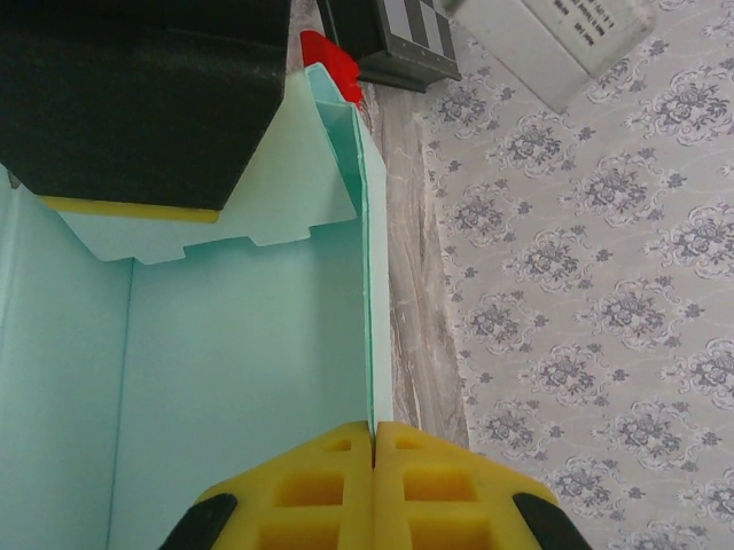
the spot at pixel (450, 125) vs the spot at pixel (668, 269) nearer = the spot at pixel (668, 269)
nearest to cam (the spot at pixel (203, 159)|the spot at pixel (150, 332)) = the spot at pixel (203, 159)
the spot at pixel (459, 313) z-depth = 0.49 m
